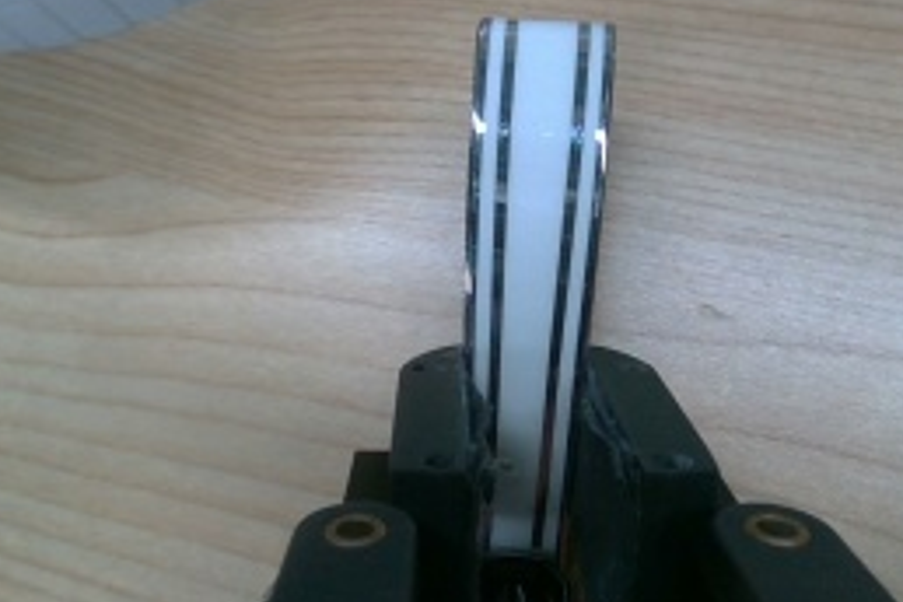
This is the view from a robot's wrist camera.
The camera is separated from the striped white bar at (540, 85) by 8cm.
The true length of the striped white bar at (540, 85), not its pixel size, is 6cm.
